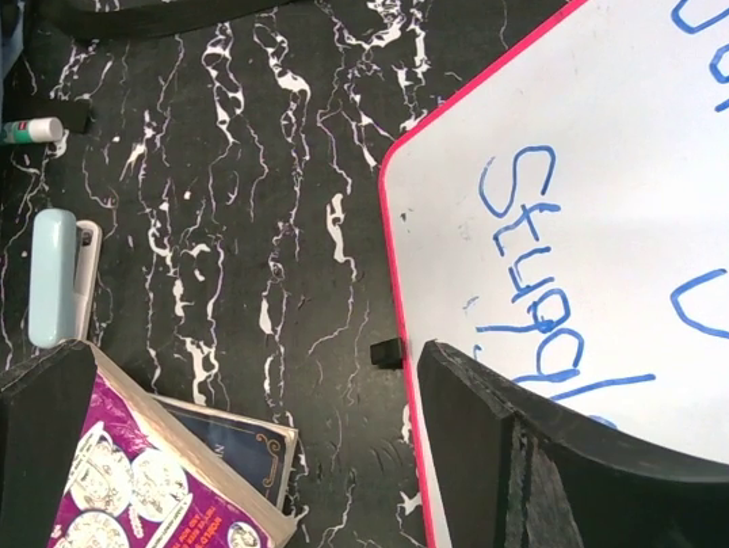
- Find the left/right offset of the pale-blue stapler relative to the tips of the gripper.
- left: 157mm
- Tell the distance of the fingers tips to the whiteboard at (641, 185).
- about 195mm
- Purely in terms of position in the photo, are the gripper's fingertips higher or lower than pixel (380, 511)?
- higher
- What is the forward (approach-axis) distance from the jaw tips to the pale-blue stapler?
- about 201mm
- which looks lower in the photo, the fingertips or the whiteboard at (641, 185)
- the fingertips
